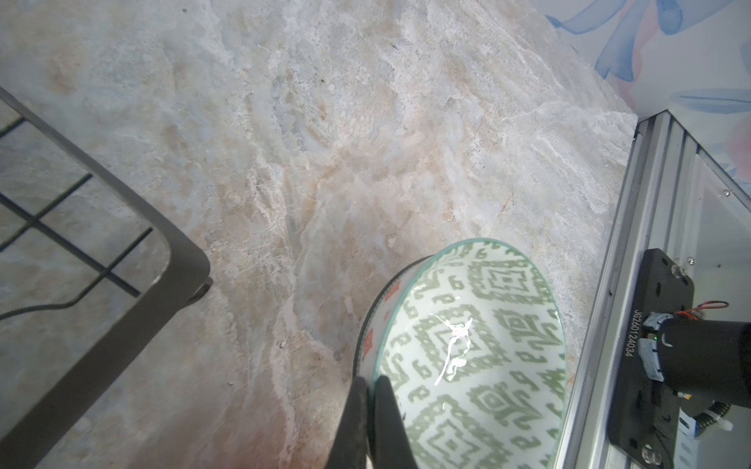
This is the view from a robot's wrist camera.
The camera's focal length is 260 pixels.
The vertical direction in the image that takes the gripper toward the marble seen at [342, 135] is up.
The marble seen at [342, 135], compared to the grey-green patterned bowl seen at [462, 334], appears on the left side in the image.
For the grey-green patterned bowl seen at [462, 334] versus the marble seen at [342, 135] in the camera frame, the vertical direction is down.
